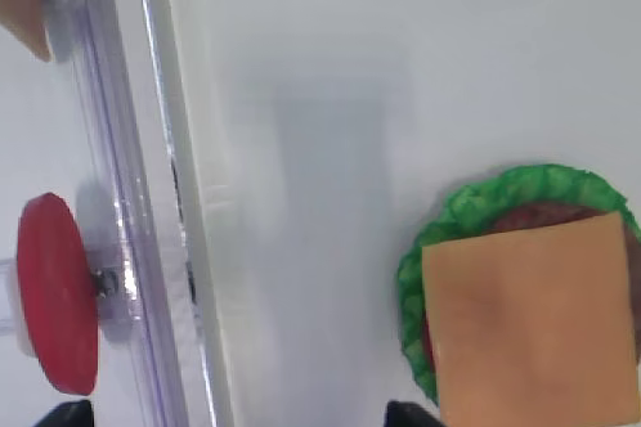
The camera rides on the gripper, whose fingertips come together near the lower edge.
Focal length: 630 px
wrist-cam gripper alignment to the meat patty located at (x=533, y=215) (cm; count right and up as positive): (+12.3, +0.0)
fingertip plane to the meat patty located at (x=533, y=215) (cm): 14.8
